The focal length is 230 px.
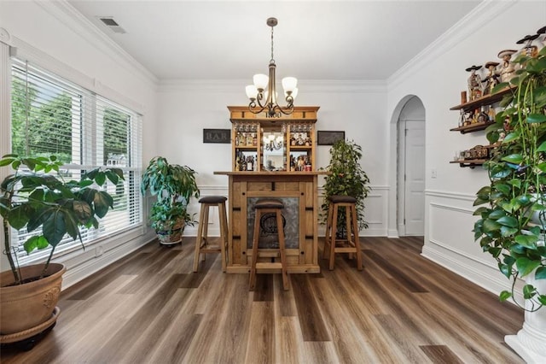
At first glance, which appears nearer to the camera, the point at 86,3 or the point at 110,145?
the point at 86,3

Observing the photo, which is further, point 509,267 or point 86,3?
point 86,3

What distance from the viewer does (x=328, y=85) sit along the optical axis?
13.0 ft

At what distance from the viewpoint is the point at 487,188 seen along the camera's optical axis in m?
1.49

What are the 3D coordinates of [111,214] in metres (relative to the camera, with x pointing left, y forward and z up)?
(2.05, 2.90, -0.42)

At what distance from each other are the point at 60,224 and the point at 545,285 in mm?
2987

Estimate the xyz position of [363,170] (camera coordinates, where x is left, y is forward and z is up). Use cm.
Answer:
(-159, 401, 20)

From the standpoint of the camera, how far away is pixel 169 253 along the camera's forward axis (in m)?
3.18

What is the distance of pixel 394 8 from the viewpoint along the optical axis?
2160mm

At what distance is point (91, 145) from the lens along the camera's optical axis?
2574 mm

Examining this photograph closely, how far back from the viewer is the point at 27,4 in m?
1.86

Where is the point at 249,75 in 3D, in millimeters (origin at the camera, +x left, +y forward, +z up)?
(382, 3725, 1728)

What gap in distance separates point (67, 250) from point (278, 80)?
3.51 meters

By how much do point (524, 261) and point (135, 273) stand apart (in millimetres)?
3198

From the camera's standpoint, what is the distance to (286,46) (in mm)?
2826

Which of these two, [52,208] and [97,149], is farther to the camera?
[97,149]

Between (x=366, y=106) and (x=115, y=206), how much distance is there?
13.6 feet

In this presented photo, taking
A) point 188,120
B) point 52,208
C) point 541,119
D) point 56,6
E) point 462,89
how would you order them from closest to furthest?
point 541,119 → point 52,208 → point 56,6 → point 462,89 → point 188,120

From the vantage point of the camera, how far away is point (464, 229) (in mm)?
2473

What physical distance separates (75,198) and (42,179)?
22cm

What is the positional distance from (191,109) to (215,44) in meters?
1.48

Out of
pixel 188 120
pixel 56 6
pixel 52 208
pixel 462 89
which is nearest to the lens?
pixel 52 208

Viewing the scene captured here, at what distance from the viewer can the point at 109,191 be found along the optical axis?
2881 mm
